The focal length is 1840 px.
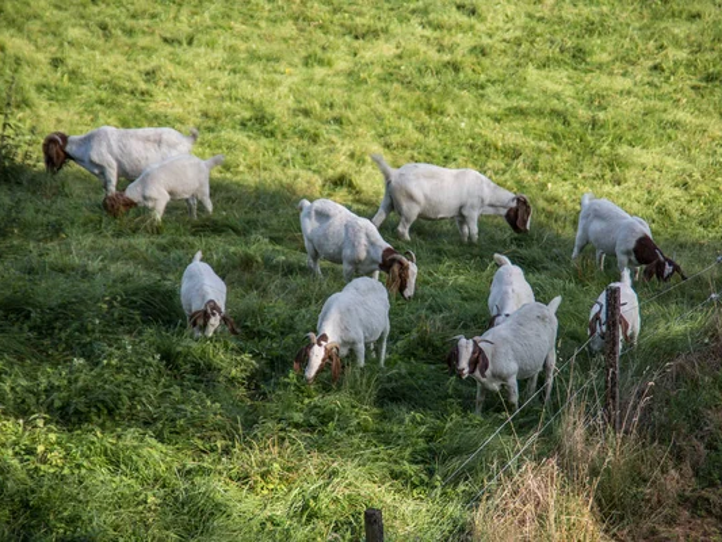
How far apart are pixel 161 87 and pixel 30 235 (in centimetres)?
1289

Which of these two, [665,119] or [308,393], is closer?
[308,393]

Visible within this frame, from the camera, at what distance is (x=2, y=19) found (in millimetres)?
36974

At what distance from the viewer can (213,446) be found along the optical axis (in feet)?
43.5

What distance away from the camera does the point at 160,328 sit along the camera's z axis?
17268 millimetres

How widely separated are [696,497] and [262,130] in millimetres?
20268

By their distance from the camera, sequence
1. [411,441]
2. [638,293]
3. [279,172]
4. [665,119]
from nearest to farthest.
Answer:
[411,441], [638,293], [279,172], [665,119]

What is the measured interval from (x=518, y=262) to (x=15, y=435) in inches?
533

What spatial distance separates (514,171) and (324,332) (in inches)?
651

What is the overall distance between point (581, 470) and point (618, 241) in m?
10.8

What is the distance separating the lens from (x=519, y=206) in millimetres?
27058

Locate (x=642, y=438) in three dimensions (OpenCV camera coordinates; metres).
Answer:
(2.17, 1.29, 14.11)

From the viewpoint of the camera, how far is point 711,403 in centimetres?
1534

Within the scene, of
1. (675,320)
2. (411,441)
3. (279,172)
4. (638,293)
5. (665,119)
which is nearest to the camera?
(411,441)

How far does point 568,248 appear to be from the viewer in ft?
86.7

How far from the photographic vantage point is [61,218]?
2350cm

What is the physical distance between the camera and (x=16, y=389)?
13.6m

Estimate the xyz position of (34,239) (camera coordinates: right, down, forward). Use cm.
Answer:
(-390, -38, 2199)

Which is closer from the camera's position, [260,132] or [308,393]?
[308,393]

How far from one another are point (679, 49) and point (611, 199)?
439 inches

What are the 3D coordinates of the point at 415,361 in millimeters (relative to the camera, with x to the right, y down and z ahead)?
(510, 847, 17277)

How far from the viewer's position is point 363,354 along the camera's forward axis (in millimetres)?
16719
